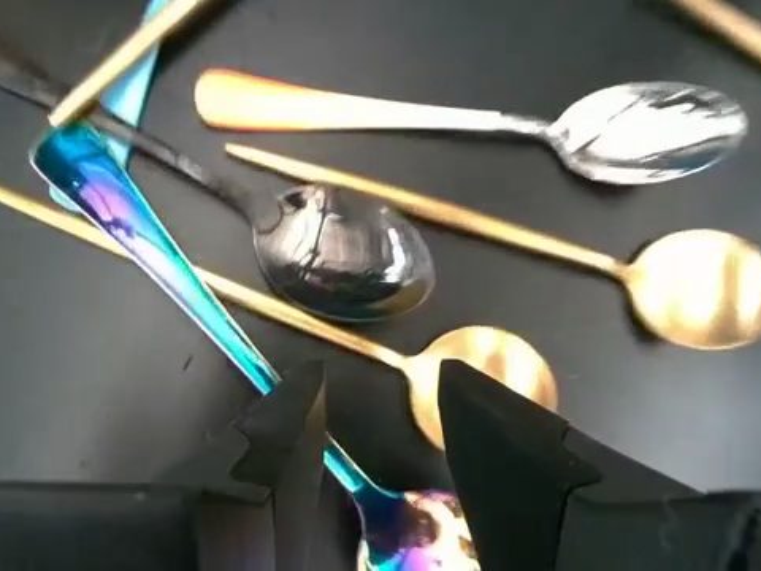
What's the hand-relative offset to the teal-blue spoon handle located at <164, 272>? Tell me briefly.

It's 5.8 cm left, 1.1 cm up and 4.0 cm forward.

